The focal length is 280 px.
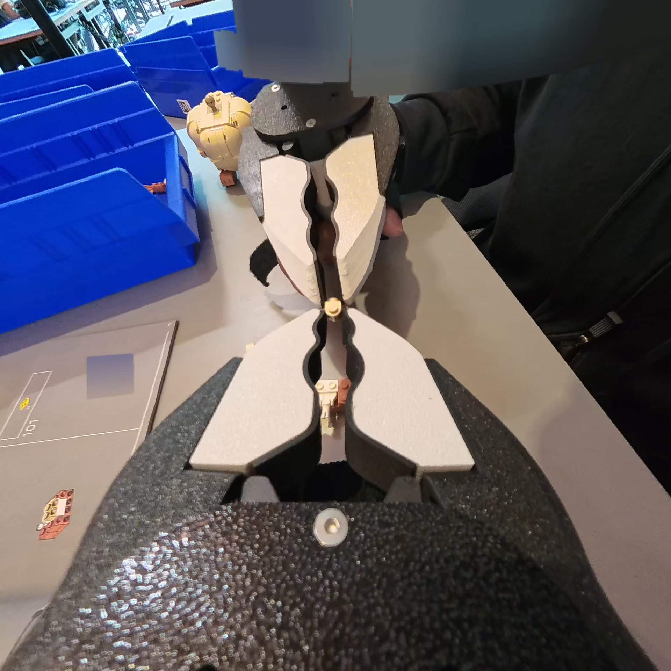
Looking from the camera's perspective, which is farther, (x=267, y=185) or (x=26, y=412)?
(x=26, y=412)

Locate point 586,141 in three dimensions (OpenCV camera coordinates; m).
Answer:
(0.149, -0.115, 0.167)

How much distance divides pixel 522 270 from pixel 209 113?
0.351m

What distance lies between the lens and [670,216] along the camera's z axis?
0.139 meters

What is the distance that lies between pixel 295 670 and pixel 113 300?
12.99 inches

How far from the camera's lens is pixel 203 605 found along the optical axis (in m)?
0.041

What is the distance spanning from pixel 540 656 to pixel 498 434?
40 mm

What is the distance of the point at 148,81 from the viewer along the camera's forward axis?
26.56 inches

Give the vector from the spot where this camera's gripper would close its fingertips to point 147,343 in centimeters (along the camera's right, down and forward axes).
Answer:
(-15.8, 1.7, 9.5)

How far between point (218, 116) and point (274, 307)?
0.226 m

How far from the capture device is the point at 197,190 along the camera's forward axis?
368mm

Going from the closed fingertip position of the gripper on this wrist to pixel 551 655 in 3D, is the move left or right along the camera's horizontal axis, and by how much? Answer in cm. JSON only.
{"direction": "right", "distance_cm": 2.9}

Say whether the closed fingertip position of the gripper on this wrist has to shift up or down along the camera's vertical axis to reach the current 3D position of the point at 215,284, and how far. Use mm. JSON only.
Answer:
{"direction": "up", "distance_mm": 38}

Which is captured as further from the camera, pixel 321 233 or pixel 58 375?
pixel 58 375

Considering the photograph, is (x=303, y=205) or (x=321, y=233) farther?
(x=321, y=233)

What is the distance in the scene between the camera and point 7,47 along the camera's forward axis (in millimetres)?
2497

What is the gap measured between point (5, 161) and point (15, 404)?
0.290 meters

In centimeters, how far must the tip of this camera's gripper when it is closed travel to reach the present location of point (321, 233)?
6.7

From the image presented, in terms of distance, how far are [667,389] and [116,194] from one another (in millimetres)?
375

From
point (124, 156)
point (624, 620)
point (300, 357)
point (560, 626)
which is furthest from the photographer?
point (124, 156)

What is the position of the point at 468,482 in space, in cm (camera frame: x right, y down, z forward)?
(2.8, 3.1, 6.0)

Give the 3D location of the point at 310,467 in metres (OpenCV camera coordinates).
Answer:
(-0.007, 0.035, 0.075)

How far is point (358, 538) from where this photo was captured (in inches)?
1.87

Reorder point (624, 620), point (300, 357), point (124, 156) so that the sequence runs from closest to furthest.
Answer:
point (300, 357) → point (624, 620) → point (124, 156)

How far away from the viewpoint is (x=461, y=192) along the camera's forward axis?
32.4cm

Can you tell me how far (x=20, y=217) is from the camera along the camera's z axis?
0.197 metres

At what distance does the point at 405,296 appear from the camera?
230 millimetres
